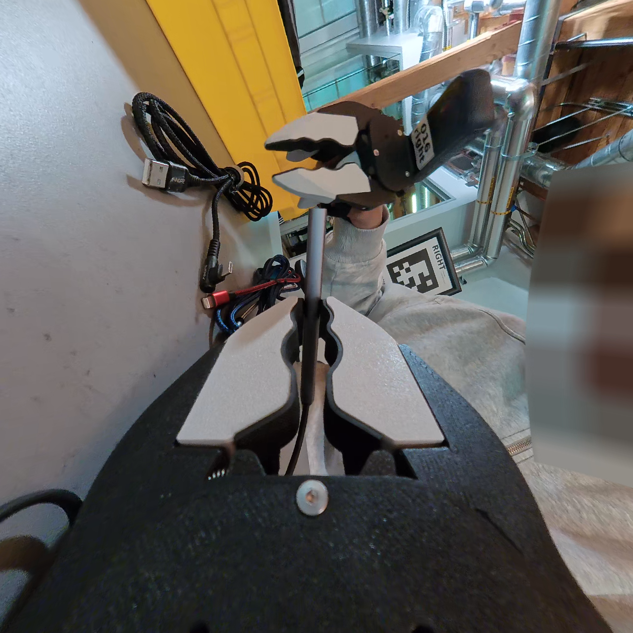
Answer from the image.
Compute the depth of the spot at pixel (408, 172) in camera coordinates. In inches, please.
Approximately 10.7 in

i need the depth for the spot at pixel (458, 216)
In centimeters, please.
Approximately 312.8 cm

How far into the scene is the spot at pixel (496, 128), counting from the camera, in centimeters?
Approximately 225.1 cm

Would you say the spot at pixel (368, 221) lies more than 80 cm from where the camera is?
No

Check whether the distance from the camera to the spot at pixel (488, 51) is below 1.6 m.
No

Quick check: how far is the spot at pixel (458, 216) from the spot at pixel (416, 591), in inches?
Approximately 146.1 in

